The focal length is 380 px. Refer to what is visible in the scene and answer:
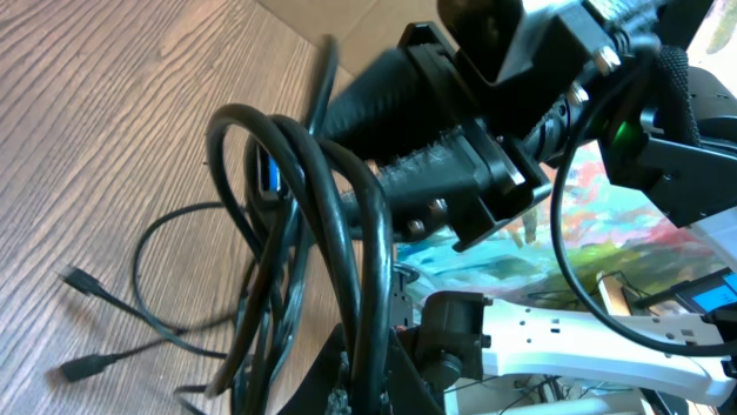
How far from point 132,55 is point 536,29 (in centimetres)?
50.1

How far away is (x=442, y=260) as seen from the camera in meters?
1.353

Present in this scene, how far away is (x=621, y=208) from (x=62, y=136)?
50.95 inches

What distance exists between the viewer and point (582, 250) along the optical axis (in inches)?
50.57

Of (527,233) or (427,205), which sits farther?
(527,233)

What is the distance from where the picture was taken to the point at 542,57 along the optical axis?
0.406ft

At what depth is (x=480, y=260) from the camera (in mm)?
1339

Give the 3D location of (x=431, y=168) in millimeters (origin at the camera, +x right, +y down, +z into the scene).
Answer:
(23, -14, 141)

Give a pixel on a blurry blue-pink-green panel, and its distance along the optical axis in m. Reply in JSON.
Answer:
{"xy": [627, 220], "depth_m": 1.166}

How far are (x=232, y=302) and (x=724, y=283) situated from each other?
1.428m

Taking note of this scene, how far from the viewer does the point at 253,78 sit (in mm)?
585

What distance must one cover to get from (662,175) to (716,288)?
4.455 feet

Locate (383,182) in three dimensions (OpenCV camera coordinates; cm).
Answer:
(0.5, -0.9, 13.7)

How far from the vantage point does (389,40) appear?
2.372 feet

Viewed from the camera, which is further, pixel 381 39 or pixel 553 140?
pixel 381 39

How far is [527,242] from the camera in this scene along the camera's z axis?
1253 millimetres

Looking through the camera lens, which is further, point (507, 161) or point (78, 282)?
point (78, 282)

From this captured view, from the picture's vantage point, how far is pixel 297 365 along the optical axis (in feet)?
1.395
